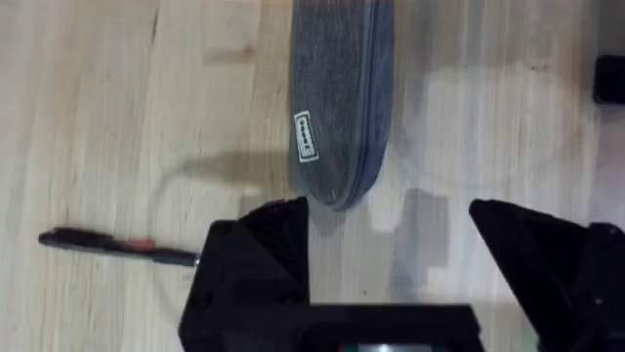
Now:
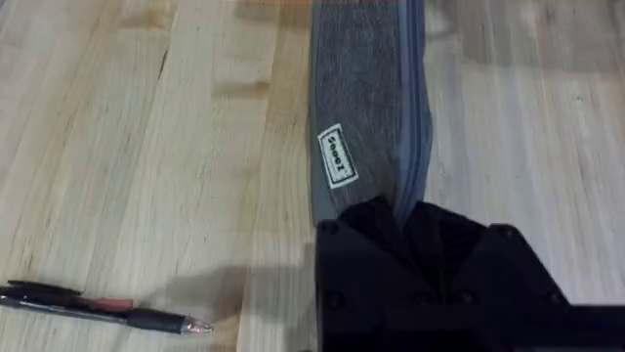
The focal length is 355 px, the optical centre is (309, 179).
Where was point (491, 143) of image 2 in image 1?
[449, 111]
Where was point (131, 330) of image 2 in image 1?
[156, 262]
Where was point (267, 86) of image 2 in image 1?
[253, 53]
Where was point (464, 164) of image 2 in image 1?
[423, 131]
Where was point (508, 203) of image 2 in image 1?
[454, 165]
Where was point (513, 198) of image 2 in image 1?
[459, 160]
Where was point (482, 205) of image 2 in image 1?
[433, 166]
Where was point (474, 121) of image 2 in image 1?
[437, 90]
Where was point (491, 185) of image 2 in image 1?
[443, 149]
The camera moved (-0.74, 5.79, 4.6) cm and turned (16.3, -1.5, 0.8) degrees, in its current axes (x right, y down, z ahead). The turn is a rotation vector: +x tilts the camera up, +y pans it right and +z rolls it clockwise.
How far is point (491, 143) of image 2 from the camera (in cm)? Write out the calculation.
Match in image 1: (449, 111)
Lens distortion: small
Corrected for the turn = (449, 111) rotated by (-16.3, 1.5, -0.8) degrees = (458, 211)
Parallax in y = 211 - 143 = 68 px
Pixels from centre = 211 - 179 = 32 px
Depth = (focal length * move down - pixels from centre * move ahead) / parallax = (355 * 5.79 - 32 * 4.6) / 68 = (2055.45 - 147.2) / 68 = 1908.25 / 68 = 28.1 cm
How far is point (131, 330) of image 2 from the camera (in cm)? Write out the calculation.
Match in image 1: (156, 262)
Lens distortion: small
Corrected for the turn = (156, 262) rotated by (-16.3, 1.5, -0.8) degrees = (152, 380)
Parallax in y = 380 - 330 = 50 px
Pixels from centre = 380 - 179 = 201 px
Depth = (focal length * move down - pixels from centre * move ahead) / parallax = (355 * 5.79 - 201 * 4.6) / 50 = (2055.45 - 924.6) / 50 = 1130.85 / 50 = 22.6 cm
